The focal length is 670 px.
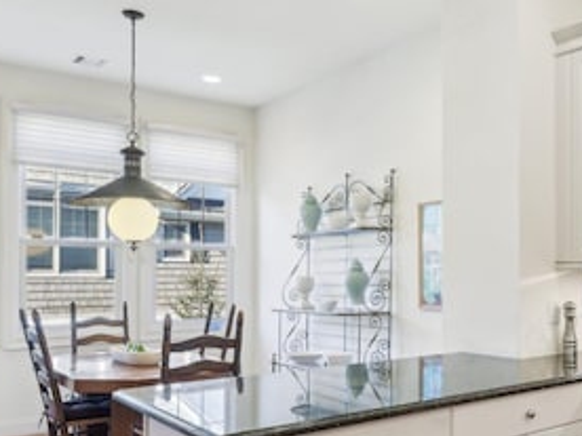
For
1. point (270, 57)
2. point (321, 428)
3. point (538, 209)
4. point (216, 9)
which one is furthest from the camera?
point (270, 57)

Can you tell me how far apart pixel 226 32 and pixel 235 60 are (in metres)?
0.62

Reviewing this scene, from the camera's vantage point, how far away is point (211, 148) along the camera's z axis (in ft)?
22.4

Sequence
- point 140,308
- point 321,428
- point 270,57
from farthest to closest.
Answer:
point 140,308 → point 270,57 → point 321,428

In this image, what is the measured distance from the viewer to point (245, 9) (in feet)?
14.7

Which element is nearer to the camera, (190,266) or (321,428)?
(321,428)

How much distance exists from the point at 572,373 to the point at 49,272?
4754 millimetres

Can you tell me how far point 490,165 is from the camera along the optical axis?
311 centimetres

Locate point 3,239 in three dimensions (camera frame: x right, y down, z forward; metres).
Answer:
(-2.19, 0.19, 5.91)

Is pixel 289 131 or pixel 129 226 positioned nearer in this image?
pixel 129 226

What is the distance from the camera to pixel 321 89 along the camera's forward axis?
5.89 meters

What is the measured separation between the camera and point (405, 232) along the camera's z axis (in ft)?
15.4

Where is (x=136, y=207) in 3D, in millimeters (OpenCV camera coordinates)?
(-933, -54, 4567)

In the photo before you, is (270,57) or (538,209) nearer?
(538,209)

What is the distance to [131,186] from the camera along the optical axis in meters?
4.22

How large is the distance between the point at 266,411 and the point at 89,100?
4846 millimetres

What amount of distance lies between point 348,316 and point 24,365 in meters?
2.66

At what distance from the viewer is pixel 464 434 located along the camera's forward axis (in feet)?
7.09

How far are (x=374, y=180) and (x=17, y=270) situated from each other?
2.98m

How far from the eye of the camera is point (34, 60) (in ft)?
19.3

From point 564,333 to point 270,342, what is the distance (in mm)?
3952

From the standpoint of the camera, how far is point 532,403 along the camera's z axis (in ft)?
7.66

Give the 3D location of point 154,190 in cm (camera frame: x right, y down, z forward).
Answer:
(-76, -15, 425)
